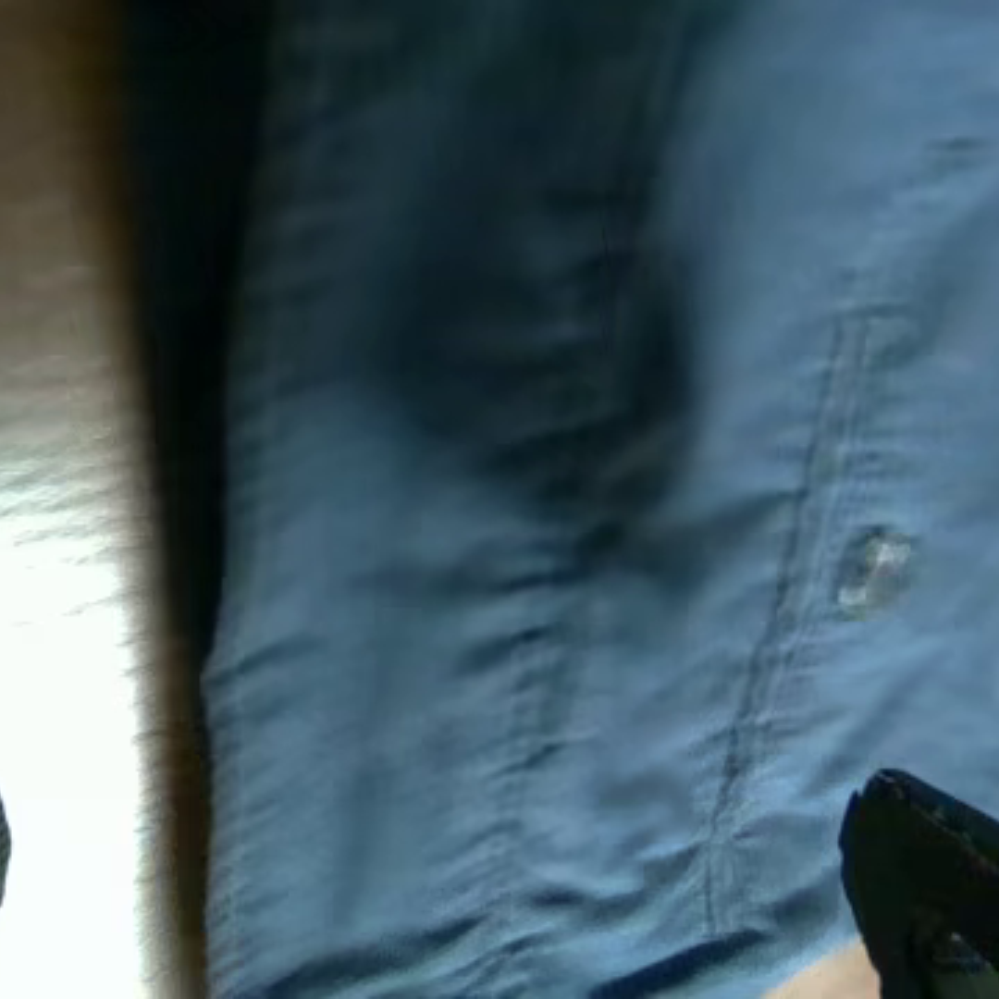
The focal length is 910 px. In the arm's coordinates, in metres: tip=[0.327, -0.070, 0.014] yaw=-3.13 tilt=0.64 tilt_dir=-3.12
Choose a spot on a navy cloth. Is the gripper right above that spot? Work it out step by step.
Navy cloth: pixel (770, 345)
Spot straight below the gripper: (299, 696)
Offset right in the picture ≈ 0.088 m
Offset up in the picture ≈ 0.032 m
Picture right, in the arm's axes = (cos(yaw), sin(yaw)) = (cos(-3.13), sin(-3.13)) = (-1.000, -0.012)
Picture up, in the arm's axes = (-sin(yaw), cos(yaw)) = (0.012, -1.000)
Move = offset right * picture right + offset up * picture up = 0.088 * (-1.000, -0.012) + 0.032 * (0.012, -1.000) = (-0.088, -0.033) m
New position = tip + move = (0.327, -0.070) + (-0.088, -0.033) = (0.239, -0.103) m
Length of the move = sqrt((-0.088)^2 + (-0.033)^2) = 0.094 m
Lined up (within 0.02 m)? 0.094 >= 0.02, so no
